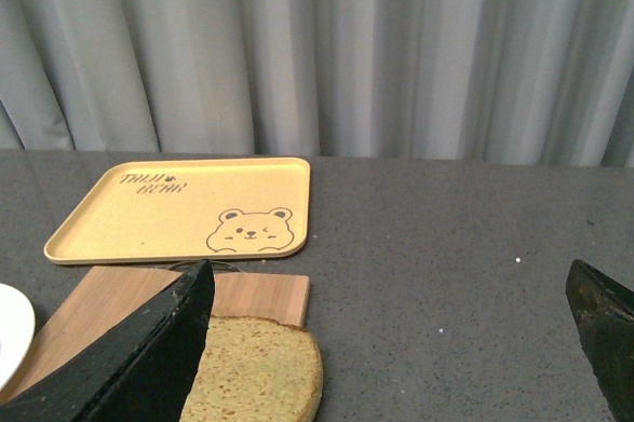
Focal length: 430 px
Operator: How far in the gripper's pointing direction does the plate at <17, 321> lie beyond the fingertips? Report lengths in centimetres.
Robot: 19.7 centimetres
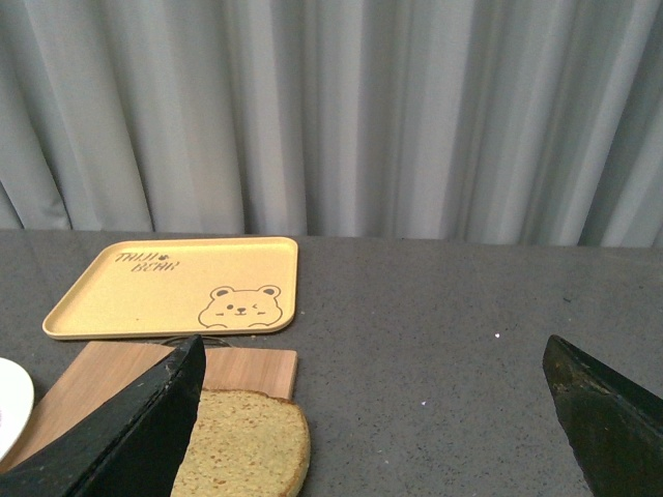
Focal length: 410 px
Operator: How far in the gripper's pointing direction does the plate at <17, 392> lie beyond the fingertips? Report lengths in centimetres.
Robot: 19.8 centimetres
